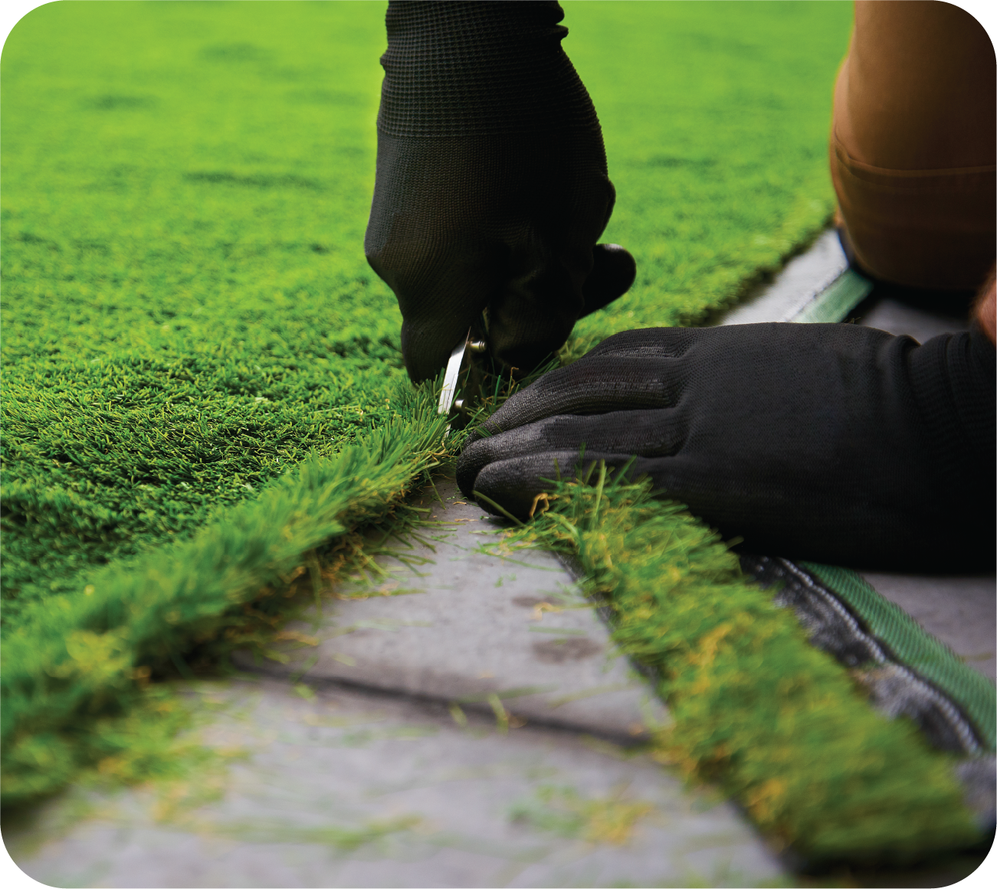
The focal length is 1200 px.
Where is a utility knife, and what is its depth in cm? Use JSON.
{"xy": [462, 380], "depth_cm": 51.8}
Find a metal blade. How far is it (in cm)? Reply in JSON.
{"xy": [453, 376], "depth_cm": 50.8}
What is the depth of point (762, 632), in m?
0.373
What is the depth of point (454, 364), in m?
0.509
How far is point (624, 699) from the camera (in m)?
0.367
